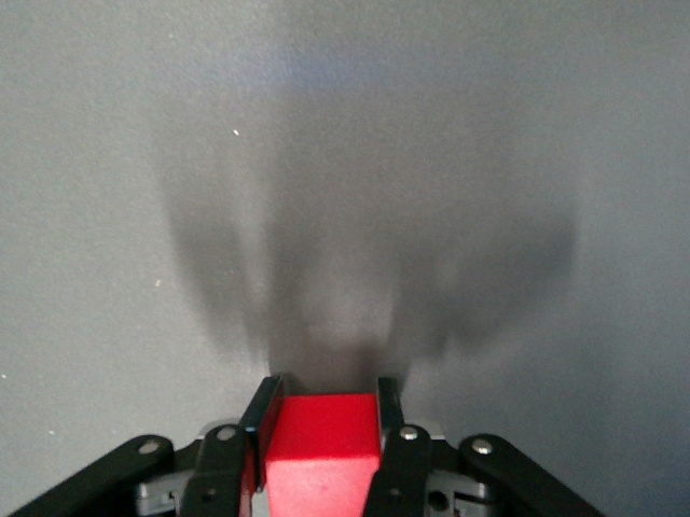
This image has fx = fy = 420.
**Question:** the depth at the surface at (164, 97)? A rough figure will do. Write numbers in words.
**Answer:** Thirteen centimetres.

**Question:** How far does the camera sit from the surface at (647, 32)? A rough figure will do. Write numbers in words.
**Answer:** Thirteen centimetres.

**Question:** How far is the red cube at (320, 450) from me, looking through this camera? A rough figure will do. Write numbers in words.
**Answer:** Thirteen centimetres.

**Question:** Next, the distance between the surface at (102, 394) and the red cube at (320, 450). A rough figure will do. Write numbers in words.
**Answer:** Nine centimetres.

